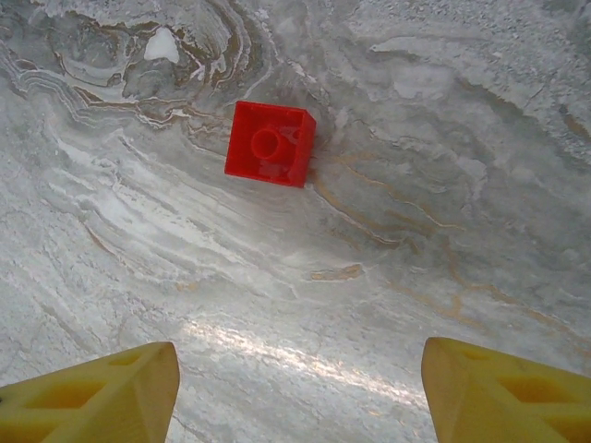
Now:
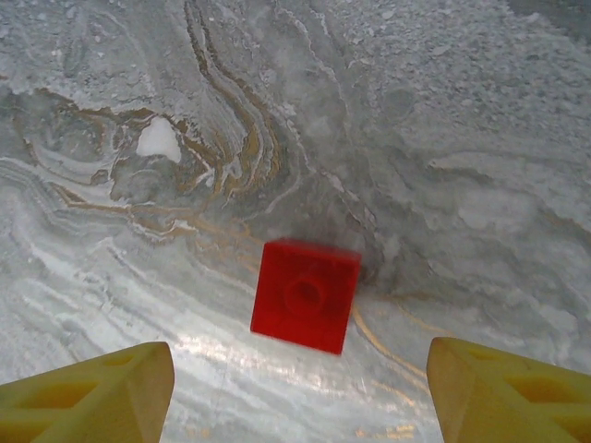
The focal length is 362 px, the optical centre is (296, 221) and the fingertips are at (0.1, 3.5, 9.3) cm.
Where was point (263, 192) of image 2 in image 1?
[242, 81]
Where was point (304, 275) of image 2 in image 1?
[265, 126]
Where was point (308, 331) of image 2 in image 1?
[268, 170]
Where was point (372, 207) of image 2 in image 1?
[327, 86]
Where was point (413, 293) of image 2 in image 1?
[358, 155]
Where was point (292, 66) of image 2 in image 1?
out of view
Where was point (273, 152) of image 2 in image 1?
[251, 49]
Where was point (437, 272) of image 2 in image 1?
[377, 136]
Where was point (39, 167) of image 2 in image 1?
[66, 75]
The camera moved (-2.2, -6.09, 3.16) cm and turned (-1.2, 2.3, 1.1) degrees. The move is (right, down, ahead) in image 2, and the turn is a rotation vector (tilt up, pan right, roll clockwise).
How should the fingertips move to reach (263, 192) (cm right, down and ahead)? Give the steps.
Same point in image 1: (242, 81)
Lens distortion: small
Corrected for the turn = (242, 81) rotated by (1.2, -2.3, -1.1) degrees = (224, 72)
Parallax in y = 72 - 192 = -120 px
Pixels from centre = 72 - 221 = -149 px
Depth = (focal length · move down - pixels from centre · move ahead) / parallax = (362 · (-6.09) - (-149) · 3.16) / (-120) = (-2204.58 - (-470.84)) / (-120) = -1733.74 / (-120) = 14.4 cm
Right of the camera = (x - centre x) · depth / focal length = (263 - 296) · 14.4 / 362 = -1.3 cm
Down from the camera = (y - centre y) · depth / focal length = (192 - 221) · 14.4 / 362 = -1.2 cm
From the fingertips = (right, down, depth) - fingertips = (-1.3, -1.2, 14.4) - (0.1, 3.5, 9.3) = (-1.4, -4.7, 5.1) cm
Would the fingertips close on that exact spot? no
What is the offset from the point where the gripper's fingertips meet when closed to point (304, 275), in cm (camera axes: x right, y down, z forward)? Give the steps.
Same point in image 1: (265, 126)
Lens distortion: small
Corrected for the turn = (265, 126) rotated by (1.2, -2.3, -1.1) degrees = (248, 118)
Parallax in y = 118 - 275 = -157 px
Pixels from centre = 118 - 221 = -103 px
Depth = (focal length · move down - pixels from centre · move ahead) / parallax = (362 · (-6.09) - (-103) · 3.16) / (-157) = (-2204.58 - (-325.48)) / (-157) = -1879.1 / (-157) = 12.0 cm
Right of the camera = (x - centre x) · depth / focal length = (304 - 296) · 12.0 / 362 = 0.3 cm
Down from the camera = (y - centre y) · depth / focal length = (275 - 221) · 12.0 / 362 = 1.8 cm
From the fingertips = (right, down, depth) - fingertips = (0.3, 1.8, 12.0) - (0.1, 3.5, 9.3) = (0.2, -1.7, 2.7) cm
Would the fingertips close on that exact spot? no
